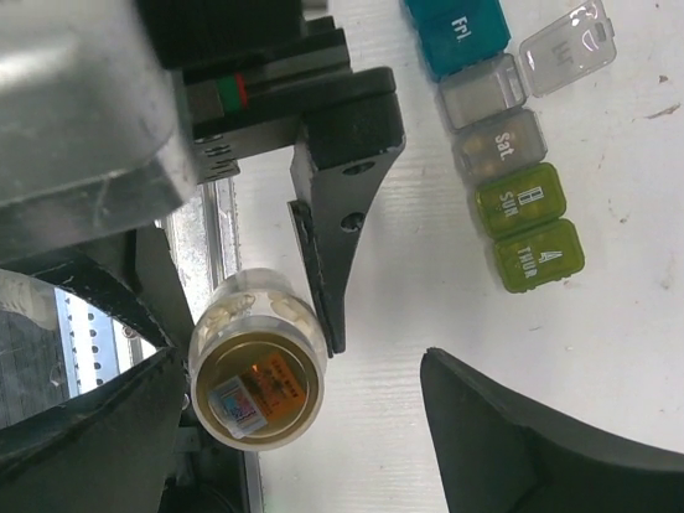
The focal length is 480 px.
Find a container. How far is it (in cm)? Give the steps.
Position in the image: (504, 161)
Edges: (487, 119), (508, 172)
Span in the image = sqrt((508 - 487)^2 + (172 - 119)^2) = 57 px
True span: about 2.8 cm
Distance = focal length * true span / span in the image = 480 * 2.8 / 57 = 23.6 cm
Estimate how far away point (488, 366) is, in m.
0.28
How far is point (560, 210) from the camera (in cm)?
23.6
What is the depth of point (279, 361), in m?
0.14
